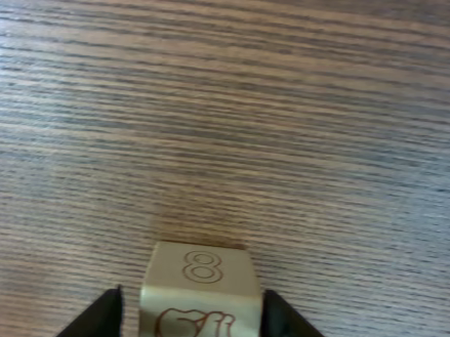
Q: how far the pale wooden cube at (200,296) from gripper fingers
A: roughly 1.7 centimetres
